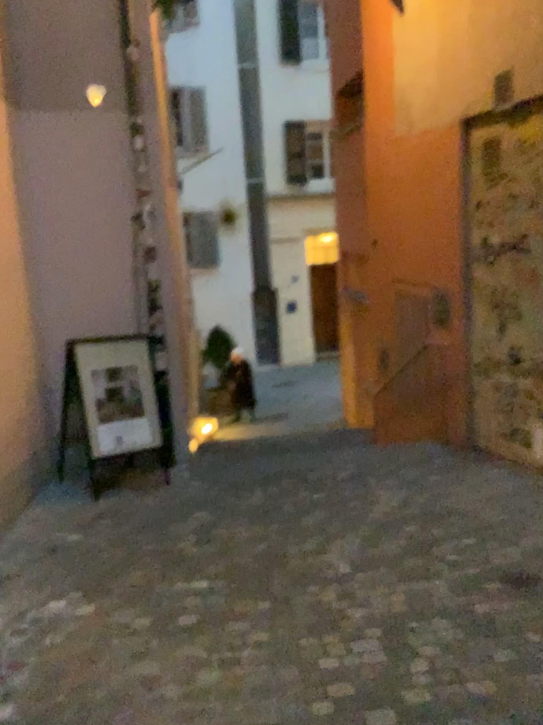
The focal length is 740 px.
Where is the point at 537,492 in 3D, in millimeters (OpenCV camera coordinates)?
(1619, 789, 4499)

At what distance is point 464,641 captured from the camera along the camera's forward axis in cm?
278

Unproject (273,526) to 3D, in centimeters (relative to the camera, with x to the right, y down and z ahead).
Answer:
(1, 96, 437)

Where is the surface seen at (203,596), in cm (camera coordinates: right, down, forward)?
(-31, 107, 342)

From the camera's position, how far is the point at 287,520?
14.7 ft

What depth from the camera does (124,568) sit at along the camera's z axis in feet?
12.5

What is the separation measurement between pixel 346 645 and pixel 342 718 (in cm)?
47

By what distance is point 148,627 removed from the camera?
3114 mm

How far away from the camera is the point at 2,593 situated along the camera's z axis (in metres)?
3.55

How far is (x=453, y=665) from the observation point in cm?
262

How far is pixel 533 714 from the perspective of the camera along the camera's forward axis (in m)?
2.29

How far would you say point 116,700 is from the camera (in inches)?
102

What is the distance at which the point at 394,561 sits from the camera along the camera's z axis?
3663 mm
